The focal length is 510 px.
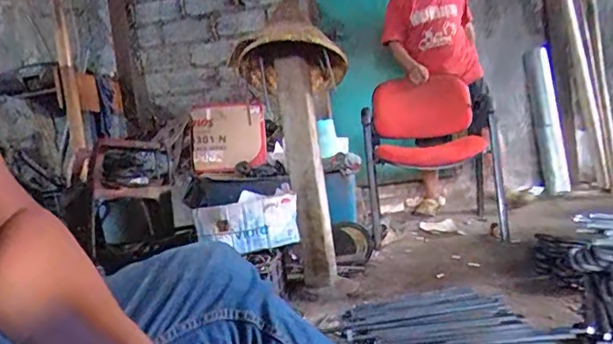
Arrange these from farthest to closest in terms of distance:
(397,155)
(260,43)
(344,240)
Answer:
(397,155) > (344,240) > (260,43)

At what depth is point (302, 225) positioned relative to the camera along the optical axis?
6.066ft

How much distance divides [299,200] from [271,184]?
0.305 m

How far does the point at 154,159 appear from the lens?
2.301 metres

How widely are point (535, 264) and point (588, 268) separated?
2.244 feet

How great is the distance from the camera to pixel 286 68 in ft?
5.862

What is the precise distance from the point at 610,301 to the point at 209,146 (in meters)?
1.736

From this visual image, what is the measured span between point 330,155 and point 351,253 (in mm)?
419

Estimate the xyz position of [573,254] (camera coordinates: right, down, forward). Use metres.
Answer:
(0.691, 0.214, 1.324)

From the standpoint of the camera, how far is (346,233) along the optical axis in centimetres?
209.1

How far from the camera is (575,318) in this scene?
1324mm

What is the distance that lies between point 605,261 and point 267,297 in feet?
3.041

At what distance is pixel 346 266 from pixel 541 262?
2.349ft

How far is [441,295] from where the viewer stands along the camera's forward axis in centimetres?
124.8

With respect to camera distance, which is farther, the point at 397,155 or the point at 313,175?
the point at 397,155

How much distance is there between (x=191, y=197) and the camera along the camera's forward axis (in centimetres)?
257.4

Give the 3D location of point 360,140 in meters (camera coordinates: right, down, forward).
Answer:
(0.290, -0.168, 2.756)

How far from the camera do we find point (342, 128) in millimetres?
2943

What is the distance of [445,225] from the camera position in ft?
8.895

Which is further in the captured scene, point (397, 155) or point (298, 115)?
point (397, 155)

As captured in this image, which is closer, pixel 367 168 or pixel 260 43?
pixel 260 43

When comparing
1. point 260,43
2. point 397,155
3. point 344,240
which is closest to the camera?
point 260,43

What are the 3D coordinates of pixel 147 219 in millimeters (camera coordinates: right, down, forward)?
(-780, 234, 2508)
